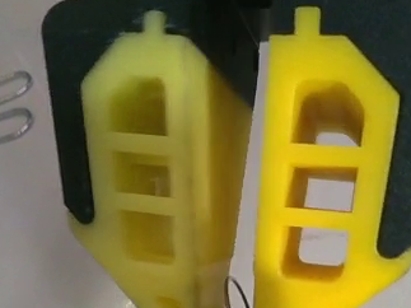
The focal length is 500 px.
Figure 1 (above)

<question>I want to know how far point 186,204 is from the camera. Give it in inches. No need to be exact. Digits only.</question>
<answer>3</answer>
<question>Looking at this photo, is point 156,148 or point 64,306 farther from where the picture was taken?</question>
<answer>point 64,306</answer>
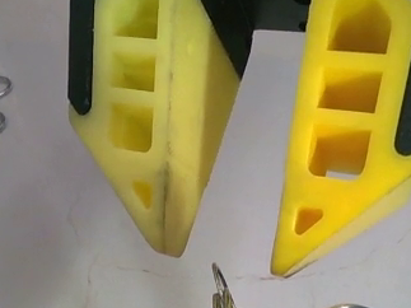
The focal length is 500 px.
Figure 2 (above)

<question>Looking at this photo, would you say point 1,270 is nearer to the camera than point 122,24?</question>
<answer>Nope</answer>
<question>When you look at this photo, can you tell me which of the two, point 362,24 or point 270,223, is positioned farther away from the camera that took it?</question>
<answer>point 270,223</answer>
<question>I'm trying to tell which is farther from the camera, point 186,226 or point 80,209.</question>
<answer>point 80,209</answer>
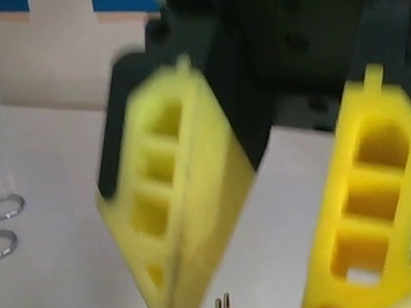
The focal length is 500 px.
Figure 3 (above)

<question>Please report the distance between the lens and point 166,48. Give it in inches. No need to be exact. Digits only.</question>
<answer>5</answer>
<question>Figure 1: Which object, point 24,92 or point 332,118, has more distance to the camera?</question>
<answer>point 24,92</answer>
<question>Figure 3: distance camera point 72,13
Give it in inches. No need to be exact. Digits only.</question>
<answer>31</answer>
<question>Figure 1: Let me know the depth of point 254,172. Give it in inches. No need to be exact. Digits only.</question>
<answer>14</answer>
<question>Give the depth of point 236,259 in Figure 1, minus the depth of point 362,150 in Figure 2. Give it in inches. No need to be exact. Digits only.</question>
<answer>8</answer>
